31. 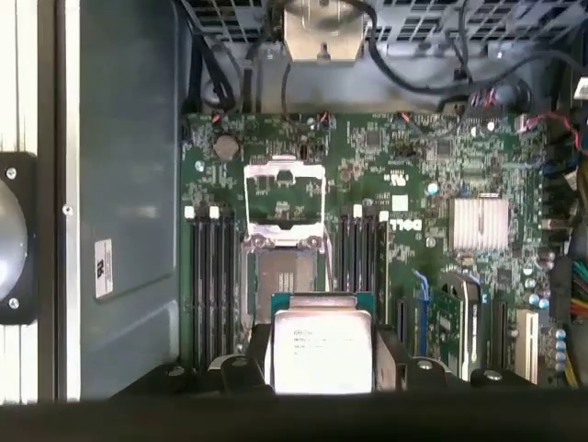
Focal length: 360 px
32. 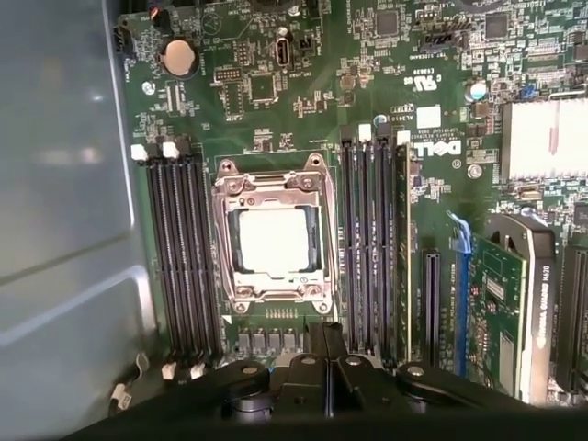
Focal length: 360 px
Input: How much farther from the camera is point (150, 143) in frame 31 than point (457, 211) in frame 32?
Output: 35 mm
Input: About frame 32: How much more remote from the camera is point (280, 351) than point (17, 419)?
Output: 92 mm
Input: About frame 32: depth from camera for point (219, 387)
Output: 96 mm
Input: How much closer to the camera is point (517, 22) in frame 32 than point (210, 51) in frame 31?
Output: 123 mm
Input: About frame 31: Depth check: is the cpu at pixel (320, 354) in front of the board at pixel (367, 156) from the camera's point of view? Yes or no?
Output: yes
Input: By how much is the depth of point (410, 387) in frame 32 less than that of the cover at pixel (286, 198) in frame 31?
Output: 204 mm
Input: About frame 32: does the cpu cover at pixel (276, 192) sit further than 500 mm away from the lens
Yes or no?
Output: no
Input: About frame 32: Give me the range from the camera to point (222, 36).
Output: 215 mm
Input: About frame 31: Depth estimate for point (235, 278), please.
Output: 306 mm
